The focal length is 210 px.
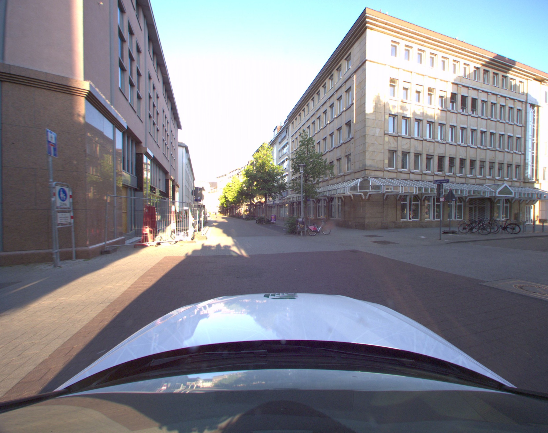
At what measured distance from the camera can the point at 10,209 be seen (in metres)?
5.72

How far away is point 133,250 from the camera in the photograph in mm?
7951

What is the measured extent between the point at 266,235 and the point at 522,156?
30.1 m

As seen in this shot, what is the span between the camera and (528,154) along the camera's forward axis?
903 inches

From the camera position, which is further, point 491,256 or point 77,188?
point 491,256

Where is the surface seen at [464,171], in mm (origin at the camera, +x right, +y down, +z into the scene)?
(18540, -4263, 20392)

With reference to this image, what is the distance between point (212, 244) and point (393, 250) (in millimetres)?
7995

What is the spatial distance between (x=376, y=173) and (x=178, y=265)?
1641 cm

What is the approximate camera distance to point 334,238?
497 inches

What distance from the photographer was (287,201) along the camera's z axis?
100ft

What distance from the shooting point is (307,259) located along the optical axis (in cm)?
681

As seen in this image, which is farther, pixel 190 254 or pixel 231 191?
pixel 231 191

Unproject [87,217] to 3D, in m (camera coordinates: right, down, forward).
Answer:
(-6.07, 0.08, 6.56)

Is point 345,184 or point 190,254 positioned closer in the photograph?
point 190,254

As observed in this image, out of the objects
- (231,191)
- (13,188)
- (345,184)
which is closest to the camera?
(13,188)

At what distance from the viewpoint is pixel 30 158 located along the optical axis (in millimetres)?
5868

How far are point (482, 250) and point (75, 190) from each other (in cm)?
1480

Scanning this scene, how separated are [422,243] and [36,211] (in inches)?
598

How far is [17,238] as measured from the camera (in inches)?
229

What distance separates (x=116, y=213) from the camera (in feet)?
24.6

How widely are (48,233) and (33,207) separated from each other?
2.66 feet

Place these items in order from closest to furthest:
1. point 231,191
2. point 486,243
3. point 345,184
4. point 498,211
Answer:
point 486,243
point 345,184
point 498,211
point 231,191

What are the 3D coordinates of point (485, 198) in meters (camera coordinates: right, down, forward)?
(21.68, -1.78, 21.37)
